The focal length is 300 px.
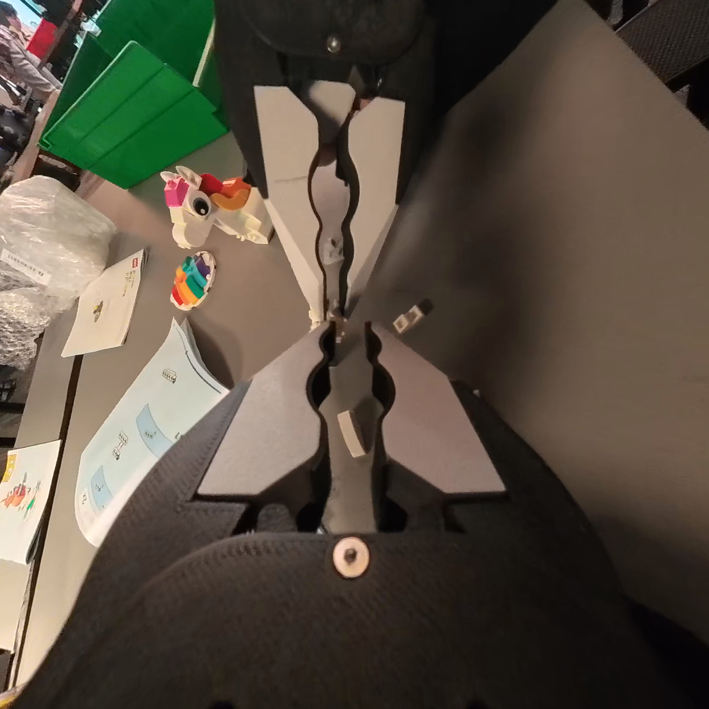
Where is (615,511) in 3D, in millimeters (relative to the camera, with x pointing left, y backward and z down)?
(-96, -109, 58)

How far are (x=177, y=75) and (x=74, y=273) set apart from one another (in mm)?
286

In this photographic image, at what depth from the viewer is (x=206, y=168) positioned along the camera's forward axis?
0.358 meters

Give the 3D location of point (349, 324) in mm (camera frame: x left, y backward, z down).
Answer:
(3, -193, -20)

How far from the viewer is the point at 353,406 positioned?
0.176 meters

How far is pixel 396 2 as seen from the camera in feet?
0.380

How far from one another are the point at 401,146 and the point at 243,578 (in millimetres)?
163

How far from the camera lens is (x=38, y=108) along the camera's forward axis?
296.4 cm

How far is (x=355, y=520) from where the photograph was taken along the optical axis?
15.7cm

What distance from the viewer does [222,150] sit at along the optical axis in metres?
0.348

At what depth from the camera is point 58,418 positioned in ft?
1.263

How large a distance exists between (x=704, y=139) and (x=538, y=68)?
0.322 feet

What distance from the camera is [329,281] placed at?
212 millimetres

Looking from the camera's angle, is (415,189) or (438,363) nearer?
(438,363)

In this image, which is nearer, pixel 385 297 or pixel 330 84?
pixel 330 84

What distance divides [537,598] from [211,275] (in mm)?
312

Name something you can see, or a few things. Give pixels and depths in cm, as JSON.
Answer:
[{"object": "white disc", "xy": [194, 282], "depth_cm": 28.3}, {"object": "lego unicorn", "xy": [215, 211], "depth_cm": 21.6}]

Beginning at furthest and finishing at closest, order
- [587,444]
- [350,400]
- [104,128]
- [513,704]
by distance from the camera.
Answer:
[104,128], [350,400], [587,444], [513,704]
